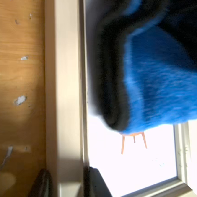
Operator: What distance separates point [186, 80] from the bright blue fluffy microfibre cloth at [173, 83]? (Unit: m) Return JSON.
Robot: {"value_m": 0.008}
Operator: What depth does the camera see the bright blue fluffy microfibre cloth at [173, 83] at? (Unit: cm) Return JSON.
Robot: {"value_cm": 10.4}
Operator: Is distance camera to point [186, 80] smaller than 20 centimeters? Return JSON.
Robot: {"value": true}
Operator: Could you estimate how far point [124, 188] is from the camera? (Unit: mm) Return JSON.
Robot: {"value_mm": 127}
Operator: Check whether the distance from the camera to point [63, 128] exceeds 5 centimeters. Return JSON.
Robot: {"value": true}
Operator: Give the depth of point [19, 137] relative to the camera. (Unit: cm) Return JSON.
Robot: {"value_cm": 8.6}
